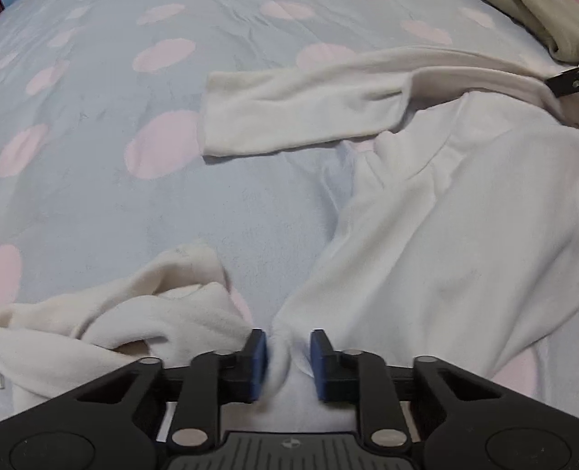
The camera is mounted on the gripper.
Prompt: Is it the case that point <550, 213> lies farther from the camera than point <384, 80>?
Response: Nope.

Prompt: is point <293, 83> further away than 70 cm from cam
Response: Nope.

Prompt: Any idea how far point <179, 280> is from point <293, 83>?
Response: About 19.8 cm apart.

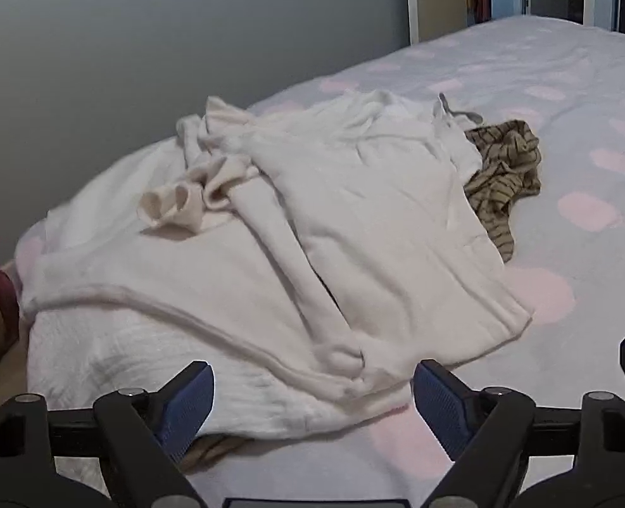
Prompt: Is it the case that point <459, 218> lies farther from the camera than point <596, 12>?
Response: Nope.

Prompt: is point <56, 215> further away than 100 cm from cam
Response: Nope.

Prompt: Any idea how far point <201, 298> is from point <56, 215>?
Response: About 40.0 cm apart.

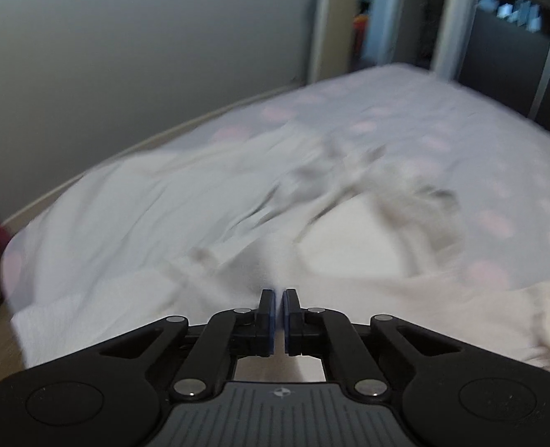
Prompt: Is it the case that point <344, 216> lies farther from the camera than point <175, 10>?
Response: Nope.

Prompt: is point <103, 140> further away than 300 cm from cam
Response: Nope.

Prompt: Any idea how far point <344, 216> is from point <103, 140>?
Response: About 129.9 cm apart.

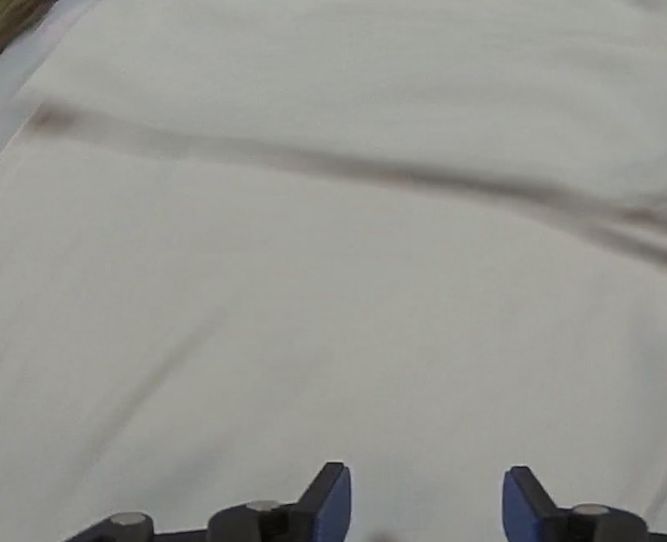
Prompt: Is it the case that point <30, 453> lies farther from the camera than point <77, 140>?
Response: Nope.

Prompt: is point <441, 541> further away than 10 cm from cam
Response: Yep.

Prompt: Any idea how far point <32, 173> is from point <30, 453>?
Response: About 19.9 cm apart.

